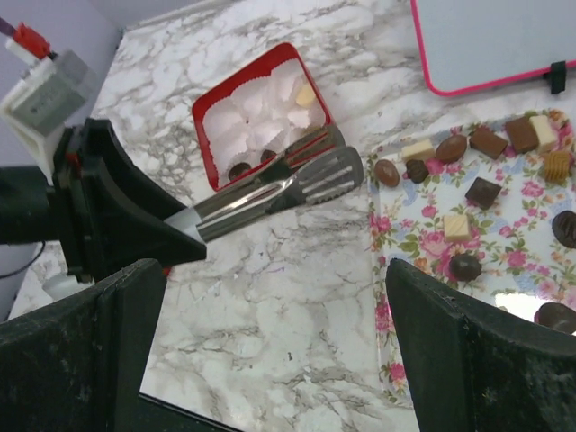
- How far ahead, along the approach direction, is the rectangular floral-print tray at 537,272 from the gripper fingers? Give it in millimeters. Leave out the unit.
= 117
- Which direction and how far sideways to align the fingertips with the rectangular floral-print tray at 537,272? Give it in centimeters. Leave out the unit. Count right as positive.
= 24.6
